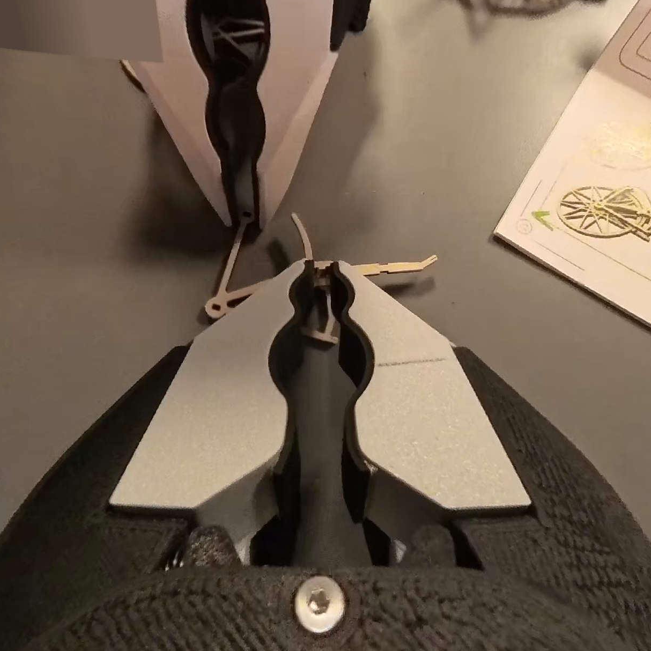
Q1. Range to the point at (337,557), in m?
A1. About 0.150 m.

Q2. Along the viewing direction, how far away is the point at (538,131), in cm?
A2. About 17.3 cm.

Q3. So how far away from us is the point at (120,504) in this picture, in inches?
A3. About 2.6 in.

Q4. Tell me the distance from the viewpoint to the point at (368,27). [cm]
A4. About 18.0 cm.

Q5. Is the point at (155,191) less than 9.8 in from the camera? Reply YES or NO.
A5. YES.

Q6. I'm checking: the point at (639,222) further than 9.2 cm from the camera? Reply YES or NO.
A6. YES.

